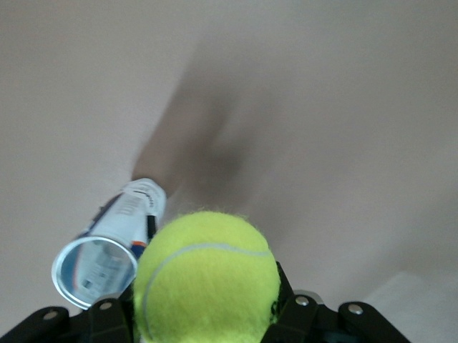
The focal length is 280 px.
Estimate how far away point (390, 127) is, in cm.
38.6
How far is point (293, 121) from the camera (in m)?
0.39
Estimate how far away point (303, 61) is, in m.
0.35
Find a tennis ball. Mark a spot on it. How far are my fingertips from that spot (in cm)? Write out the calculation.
Where the fingertips would meet: at (212, 273), depth ≈ 16.4 cm
Tennis ball: at (207, 281), depth ≈ 10.2 cm
Forward = object depth - fingertip depth = 10.2 - 16.4 = -6.2 cm
Right of the fingertips ≈ 0.2 cm
Down from the fingertips ≈ -1.9 cm
Total distance = √(forward² + right² + down²) = √((-6.2)² + 0.2² + (-1.9)²) = 6.5 cm
